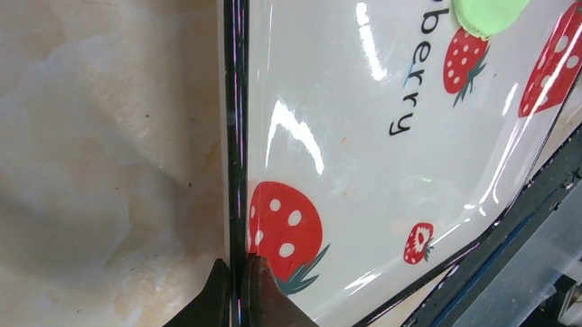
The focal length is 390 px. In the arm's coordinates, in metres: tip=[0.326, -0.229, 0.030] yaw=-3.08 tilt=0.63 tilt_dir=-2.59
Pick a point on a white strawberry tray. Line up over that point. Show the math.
White strawberry tray: at (404, 110)
Going straight down, the gripper lands at: (222, 244)
Gap right in the picture ≈ 0.092 m
Gap up in the picture ≈ 0.042 m
Picture right, in the arm's axes = (cos(yaw), sin(yaw)) = (cos(-3.08), sin(-3.08)) = (-0.998, -0.062)
Picture up, in the arm's axes = (-sin(yaw), cos(yaw)) = (0.062, -0.998)
Move = gap right · picture right + gap up · picture up = 0.092 · (-0.998, -0.062) + 0.042 · (0.062, -0.998) = (-0.089, -0.048) m
Target = tip + move = (0.326, -0.229) + (-0.089, -0.048) = (0.237, -0.277) m
Distance to move = √((-0.089)² + (-0.048)²) = 0.101 m
Lined up before moving (within 0.02 m)? 0.101 ≥ 0.02, so no
